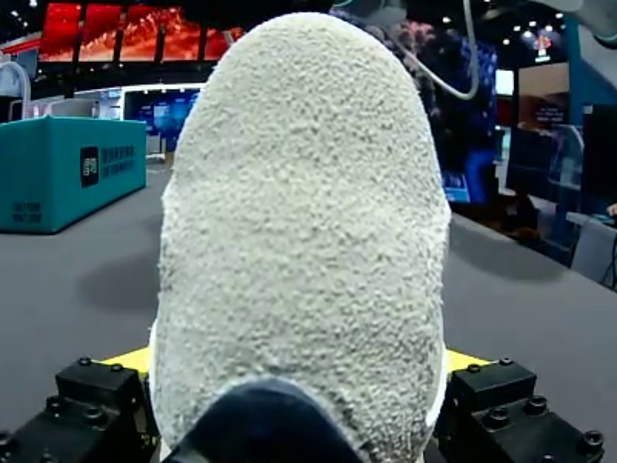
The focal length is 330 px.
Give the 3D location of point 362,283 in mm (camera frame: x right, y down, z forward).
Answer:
(9, 9, 55)

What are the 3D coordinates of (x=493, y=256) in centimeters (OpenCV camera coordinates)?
(21.3, 2.9, 33.3)

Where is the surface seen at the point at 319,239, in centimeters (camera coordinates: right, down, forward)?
(0.2, 0.1, 5.5)

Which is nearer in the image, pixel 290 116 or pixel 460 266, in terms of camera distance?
pixel 290 116

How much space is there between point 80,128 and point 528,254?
606mm

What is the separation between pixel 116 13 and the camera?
403.6cm

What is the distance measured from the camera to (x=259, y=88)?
0.057 meters

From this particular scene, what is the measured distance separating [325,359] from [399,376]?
14 millimetres

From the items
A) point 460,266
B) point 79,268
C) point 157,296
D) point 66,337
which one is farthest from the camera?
point 460,266

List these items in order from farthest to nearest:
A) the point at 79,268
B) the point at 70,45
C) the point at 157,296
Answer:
the point at 70,45, the point at 79,268, the point at 157,296

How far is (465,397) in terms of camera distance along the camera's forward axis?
6.5 centimetres

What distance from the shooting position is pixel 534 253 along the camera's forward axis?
1.145 ft

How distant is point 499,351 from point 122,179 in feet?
1.926

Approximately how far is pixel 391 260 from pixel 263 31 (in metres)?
0.054

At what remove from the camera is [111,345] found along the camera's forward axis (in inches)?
5.79

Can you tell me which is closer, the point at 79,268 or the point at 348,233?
the point at 348,233

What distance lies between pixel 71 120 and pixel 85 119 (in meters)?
0.038

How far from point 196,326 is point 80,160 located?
1.419ft

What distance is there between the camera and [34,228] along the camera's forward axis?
0.294m

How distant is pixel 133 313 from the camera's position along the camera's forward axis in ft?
0.600

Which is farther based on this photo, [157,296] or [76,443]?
[157,296]

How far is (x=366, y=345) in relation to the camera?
53mm

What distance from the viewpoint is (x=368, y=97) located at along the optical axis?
0.058m
